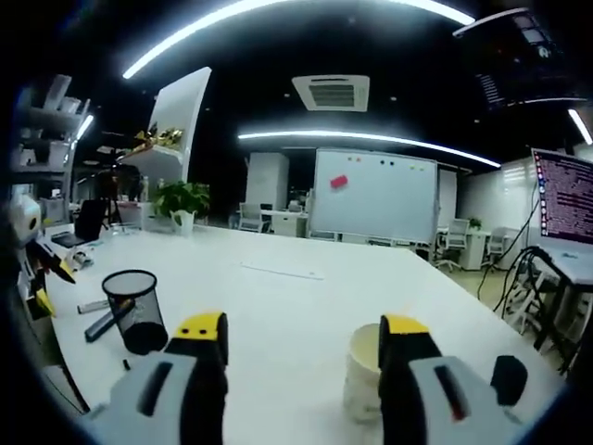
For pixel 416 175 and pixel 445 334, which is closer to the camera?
pixel 445 334

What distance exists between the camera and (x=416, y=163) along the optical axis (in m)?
1.168

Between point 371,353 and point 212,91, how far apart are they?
3.461 meters

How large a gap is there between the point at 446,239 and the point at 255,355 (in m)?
3.728

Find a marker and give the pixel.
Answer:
(106, 321)

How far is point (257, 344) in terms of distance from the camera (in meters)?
0.243

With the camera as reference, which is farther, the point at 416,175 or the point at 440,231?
the point at 440,231

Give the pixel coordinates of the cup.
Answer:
(364, 386)

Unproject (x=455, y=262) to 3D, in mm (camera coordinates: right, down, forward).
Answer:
(3131, 838, 3107)

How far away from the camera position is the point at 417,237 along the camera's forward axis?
1.203 m

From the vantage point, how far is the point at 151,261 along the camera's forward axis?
1.582 feet

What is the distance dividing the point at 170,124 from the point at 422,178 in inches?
79.24

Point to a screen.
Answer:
[563,199]

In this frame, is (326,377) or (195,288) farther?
(195,288)

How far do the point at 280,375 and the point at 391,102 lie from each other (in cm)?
327.1

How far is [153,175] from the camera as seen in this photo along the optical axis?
1240 millimetres

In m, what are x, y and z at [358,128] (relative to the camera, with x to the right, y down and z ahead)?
(1.085, -1.914, 3.541)

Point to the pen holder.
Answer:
[136,311]

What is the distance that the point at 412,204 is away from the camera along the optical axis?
3.923 feet

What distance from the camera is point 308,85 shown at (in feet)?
6.715

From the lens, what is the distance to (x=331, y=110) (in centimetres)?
296.6
